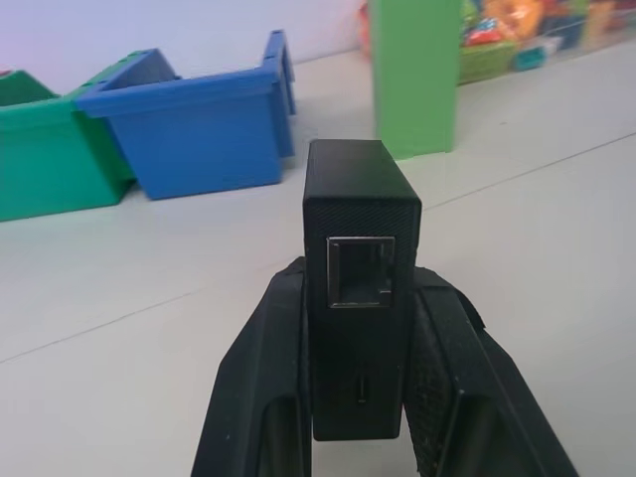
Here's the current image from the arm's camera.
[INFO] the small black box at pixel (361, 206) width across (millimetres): 19
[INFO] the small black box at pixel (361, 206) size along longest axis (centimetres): 7.0
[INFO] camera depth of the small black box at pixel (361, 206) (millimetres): 67
